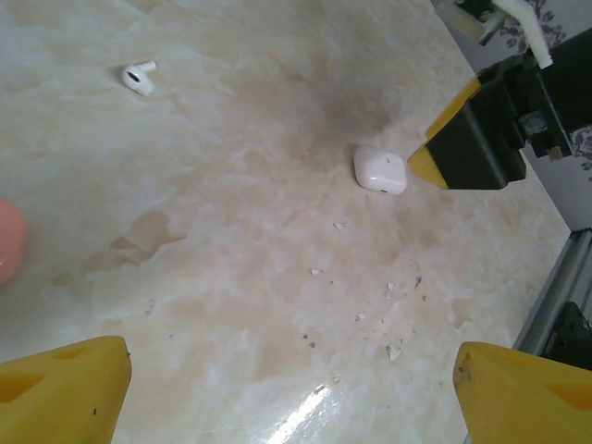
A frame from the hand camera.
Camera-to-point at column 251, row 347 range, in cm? 24.1cm
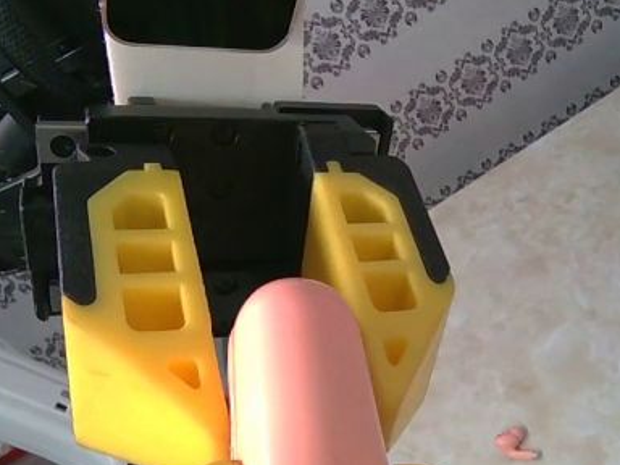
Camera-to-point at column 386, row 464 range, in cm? 8.5cm
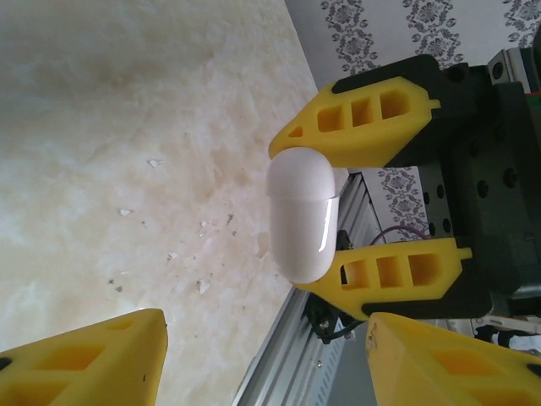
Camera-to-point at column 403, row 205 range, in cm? 74.4cm
